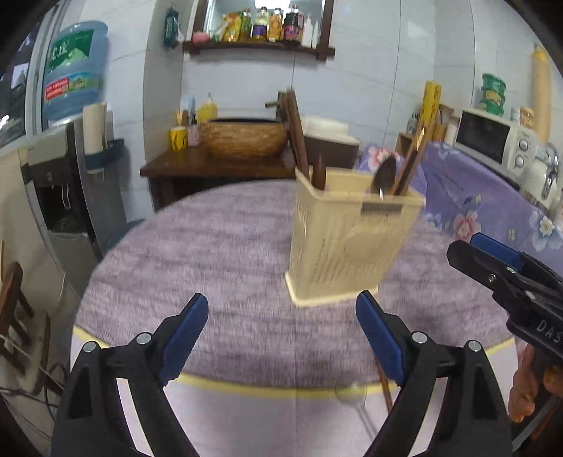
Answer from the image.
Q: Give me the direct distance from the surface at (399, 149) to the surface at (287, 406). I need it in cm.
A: roughly 140 centimeters
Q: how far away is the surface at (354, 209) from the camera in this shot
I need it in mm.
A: roughly 190 millimeters
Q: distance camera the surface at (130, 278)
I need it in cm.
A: roughly 26 centimeters
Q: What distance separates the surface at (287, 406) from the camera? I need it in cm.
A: roughly 16 centimeters
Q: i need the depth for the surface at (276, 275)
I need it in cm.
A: roughly 31 centimeters
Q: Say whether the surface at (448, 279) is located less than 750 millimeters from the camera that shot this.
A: yes
